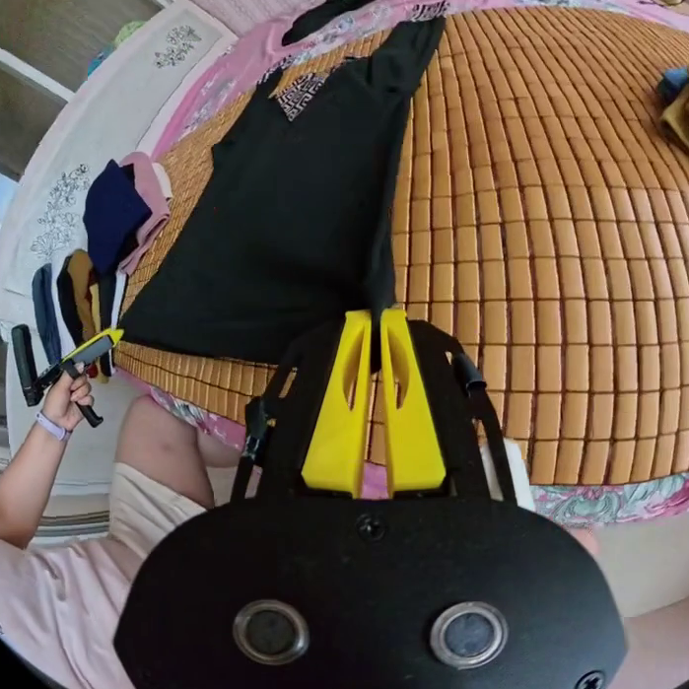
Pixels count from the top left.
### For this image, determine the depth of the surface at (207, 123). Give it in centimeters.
Approx. 61.3 centimeters

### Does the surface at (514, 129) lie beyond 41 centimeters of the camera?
No

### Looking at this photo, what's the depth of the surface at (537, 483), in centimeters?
Approx. 17.0 centimeters

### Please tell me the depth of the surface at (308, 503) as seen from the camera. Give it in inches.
Approx. 2.1 inches

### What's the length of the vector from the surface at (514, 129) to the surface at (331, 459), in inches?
Approx. 13.6 inches

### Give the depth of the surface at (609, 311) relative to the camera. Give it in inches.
Approx. 6.1 inches

